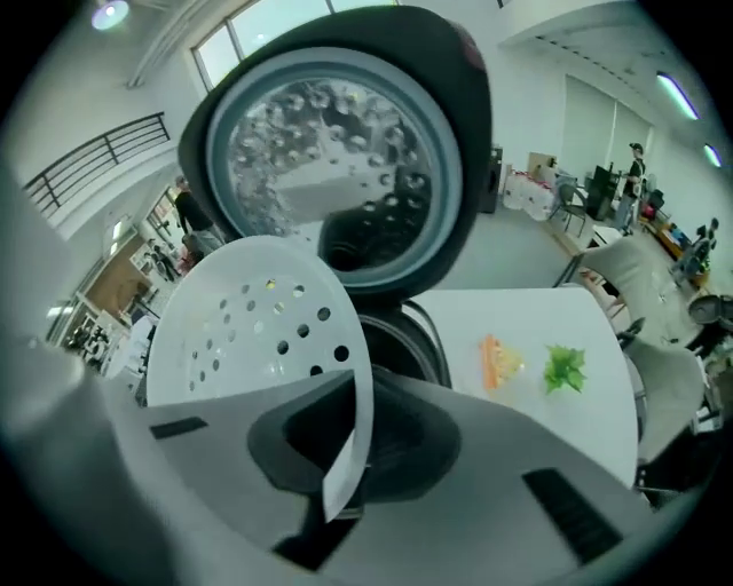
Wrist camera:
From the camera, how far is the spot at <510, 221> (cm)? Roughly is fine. It's roughly 175 cm from the lens.
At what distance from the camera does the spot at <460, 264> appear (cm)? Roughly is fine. 150 cm or so.
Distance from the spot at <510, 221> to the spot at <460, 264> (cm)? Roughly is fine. Best guess: 118 cm.
